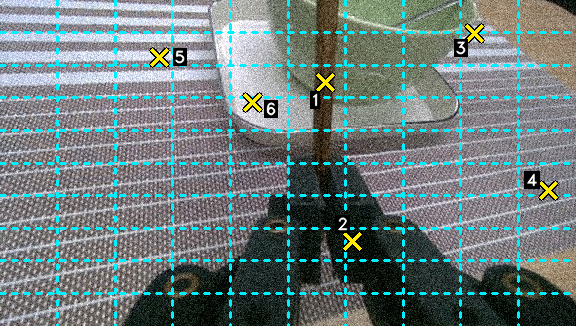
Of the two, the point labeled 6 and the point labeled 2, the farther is the point labeled 6.
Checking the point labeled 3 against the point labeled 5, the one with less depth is the point labeled 5.
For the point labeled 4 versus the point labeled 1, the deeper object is the point labeled 4.
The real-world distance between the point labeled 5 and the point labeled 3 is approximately 306 millimetres.
